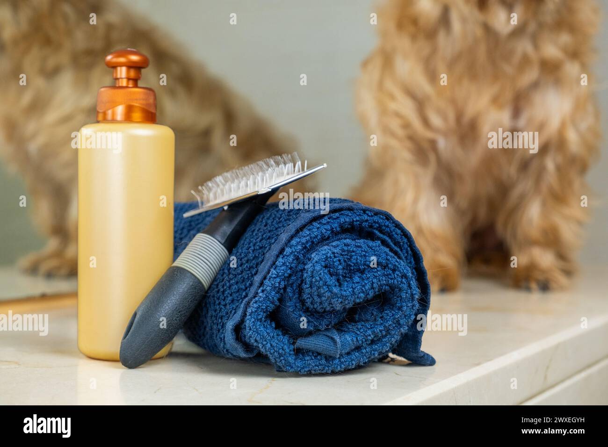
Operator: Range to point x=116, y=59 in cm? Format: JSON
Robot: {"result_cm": 60.0}
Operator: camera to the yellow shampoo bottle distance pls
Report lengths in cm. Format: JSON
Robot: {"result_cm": 60.3}
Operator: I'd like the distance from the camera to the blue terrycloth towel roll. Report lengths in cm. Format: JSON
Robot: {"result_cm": 56.1}
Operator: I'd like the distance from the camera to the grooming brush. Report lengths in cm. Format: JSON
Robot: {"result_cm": 60.8}
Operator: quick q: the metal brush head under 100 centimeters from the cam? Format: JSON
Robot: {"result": true}
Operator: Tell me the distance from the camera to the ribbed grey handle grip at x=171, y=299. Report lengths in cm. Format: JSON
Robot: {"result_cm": 58.9}
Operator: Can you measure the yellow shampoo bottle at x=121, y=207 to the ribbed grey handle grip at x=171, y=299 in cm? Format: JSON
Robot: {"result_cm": 6.5}
